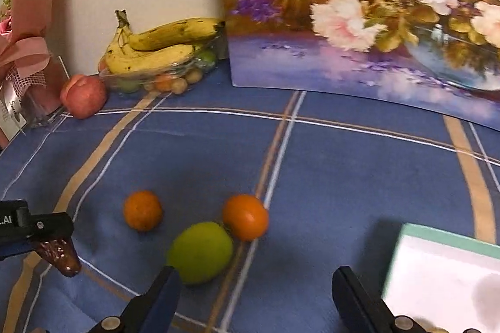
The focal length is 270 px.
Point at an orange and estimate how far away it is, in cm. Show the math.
Location: (244, 213)
Opposite edges: (229, 198), (262, 235)
Apparent span = sqrt((262 - 229)**2 + (235 - 198)**2) = 50 px
Real span ~ 3.6 cm
Distance = focal length * real span / apparent span = 270 * 3.6 / 50 = 19.4 cm
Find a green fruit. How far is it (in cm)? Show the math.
Location: (201, 250)
Opposite edges: (182, 232), (219, 273)
Apparent span = sqrt((219 - 182)**2 + (273 - 232)**2) = 55 px
Real span ~ 3.8 cm
Distance = focal length * real span / apparent span = 270 * 3.8 / 55 = 18.7 cm
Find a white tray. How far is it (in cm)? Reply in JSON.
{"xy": [451, 282], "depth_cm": 15.8}
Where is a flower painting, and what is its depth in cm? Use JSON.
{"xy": [413, 18], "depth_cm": 20.9}
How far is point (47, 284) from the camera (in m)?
0.201
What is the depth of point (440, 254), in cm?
16.7
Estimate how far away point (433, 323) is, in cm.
14.4
